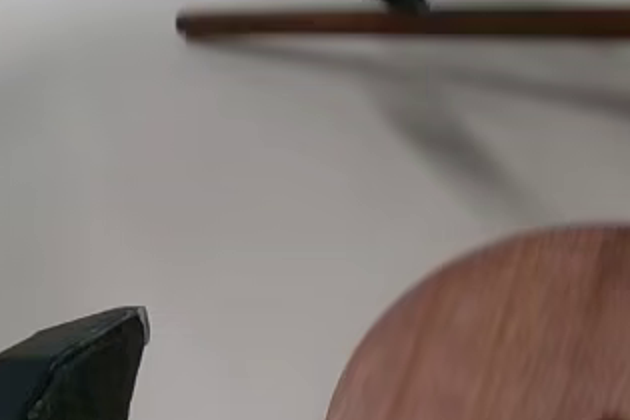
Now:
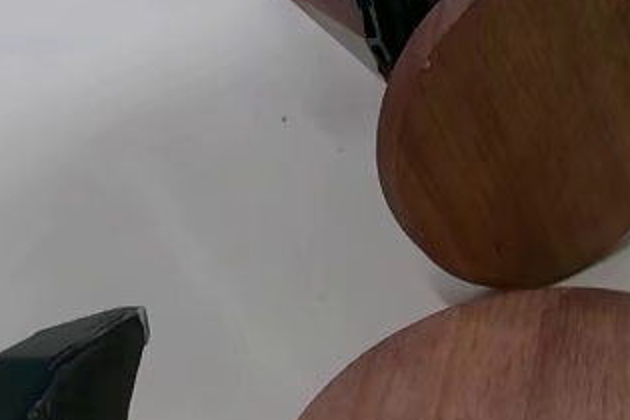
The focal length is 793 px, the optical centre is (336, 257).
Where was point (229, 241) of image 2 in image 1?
[311, 167]
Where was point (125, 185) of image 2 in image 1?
[213, 113]
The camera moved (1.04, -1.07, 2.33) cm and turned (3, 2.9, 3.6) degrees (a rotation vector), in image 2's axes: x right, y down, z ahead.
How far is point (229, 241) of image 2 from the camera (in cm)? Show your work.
Same point in image 1: (311, 167)
Lens distortion: small
Without the rotation = (311, 167) rotated by (-3, -2.9, -3.6) degrees = (267, 212)
Disparity in x = 267 - 229 = 38 px
Pixels from centre = 267 - 336 = -69 px
Depth = (focal length × move right - pixels from centre × move ahead) / disparity = (793 × 1.04 - (-69) × 2.33) / 38 = (824.72 - (-160.77)) / 38 = 985.49 / 38 = 25.9 cm
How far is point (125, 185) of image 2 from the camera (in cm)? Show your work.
Same point in image 1: (213, 113)
Lens distortion: small
Without the rotation = (213, 113) rotated by (-3, -2.9, -3.6) degrees = (165, 164)
Disparity in x = 165 - 125 = 40 px
Pixels from centre = 165 - 336 = -171 px
Depth = (focal length × move right - pixels from centre × move ahead) / disparity = (793 × 1.04 - (-171) × 2.33) / 40 = (824.72 - (-398.43)) / 40 = 1223.15 / 40 = 30.6 cm
